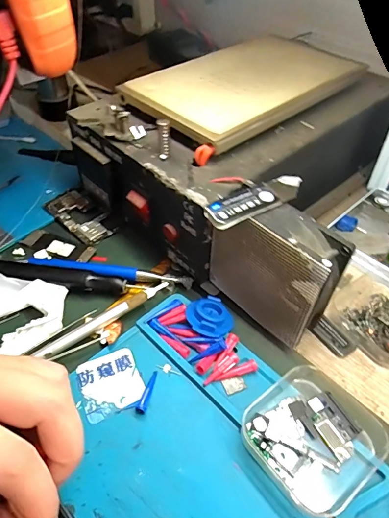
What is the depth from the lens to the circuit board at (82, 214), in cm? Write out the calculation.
Edges: (58, 196), (105, 238)
Real size across the line of sight ≈ 5.7 cm
Apparent size = sqrt((105 - 58)^2 + (238 - 196)^2) = 63 px
Focal length ≈ 370 px
Distance from the camera = focal length * real size / apparent size = 370 * 5.7 / 63 = 33.5 cm
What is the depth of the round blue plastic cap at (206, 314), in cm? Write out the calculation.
Edges: (185, 317), (232, 317)
Real size across the line of sight ≈ 3.2 cm
Apparent size = 232 - 185 = 47 px
Distance from the camera = focal length * real size / apparent size = 370 * 3.2 / 47 = 25.2 cm
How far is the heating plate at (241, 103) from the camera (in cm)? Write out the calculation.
Edges: (116, 87), (366, 66)
Real size across the line of sight ≈ 20.8 cm
Apparent size = sqrt((366 - 116)^2 + (87 - 66)^2) = 251 px
Distance from the camera = focal length * real size / apparent size = 370 * 20.8 / 251 = 30.7 cm
